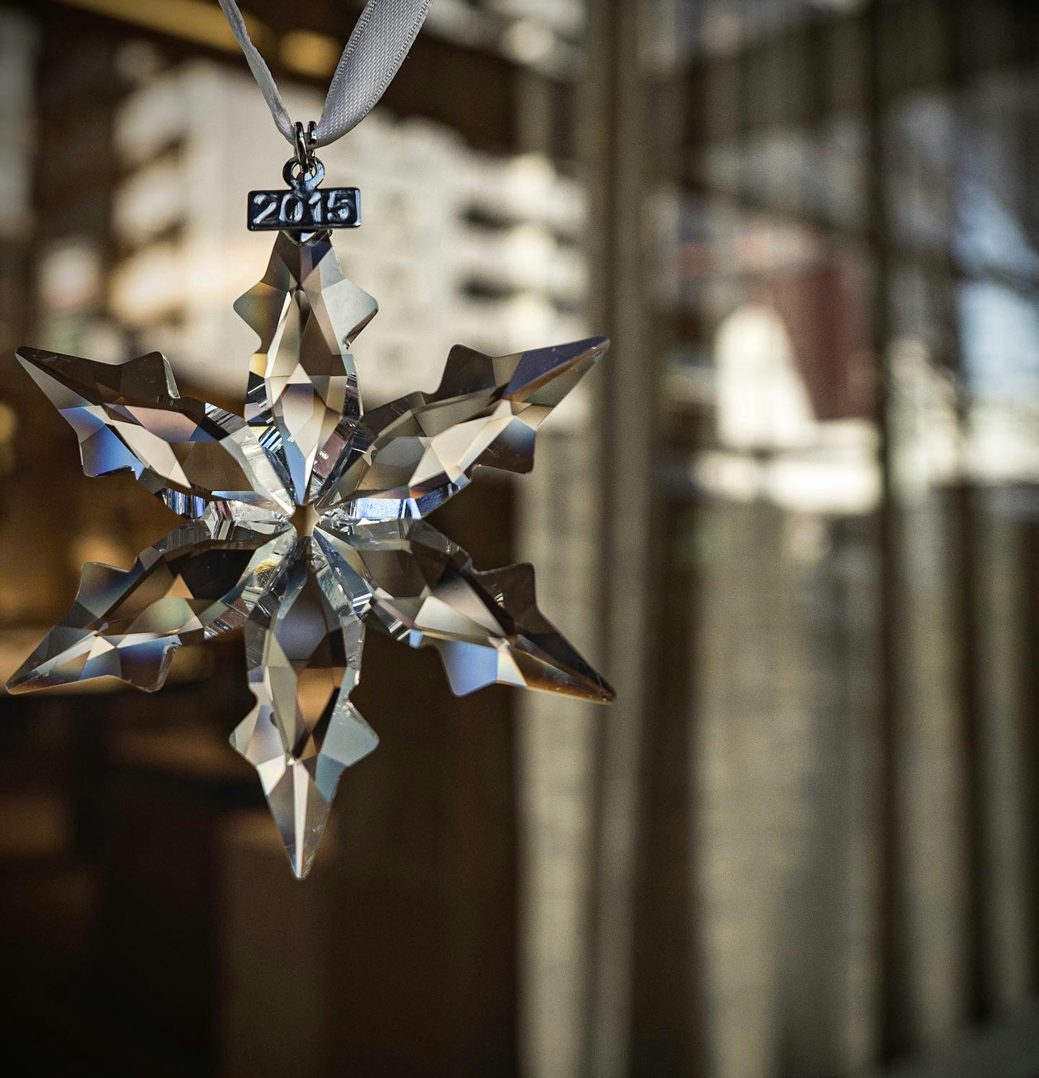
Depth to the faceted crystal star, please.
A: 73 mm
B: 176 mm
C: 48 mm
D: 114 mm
B: 176 mm
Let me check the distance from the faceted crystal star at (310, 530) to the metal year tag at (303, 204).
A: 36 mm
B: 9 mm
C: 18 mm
A: 36 mm
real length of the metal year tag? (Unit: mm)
12 mm
